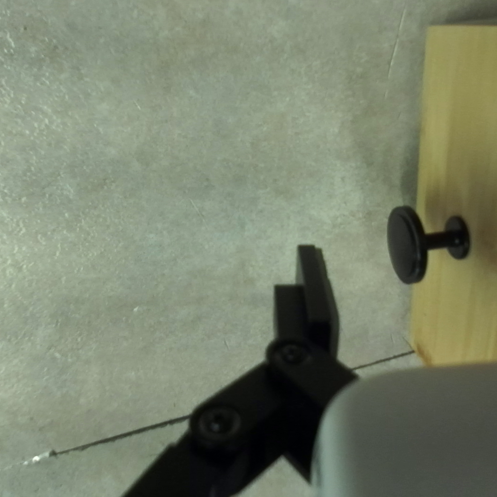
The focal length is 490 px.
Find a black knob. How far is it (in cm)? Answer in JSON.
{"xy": [407, 244], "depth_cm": 18.5}
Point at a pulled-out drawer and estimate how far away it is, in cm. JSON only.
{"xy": [477, 119], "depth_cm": 16.9}
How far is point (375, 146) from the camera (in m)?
0.220
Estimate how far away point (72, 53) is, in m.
0.185
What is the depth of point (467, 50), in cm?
17.0
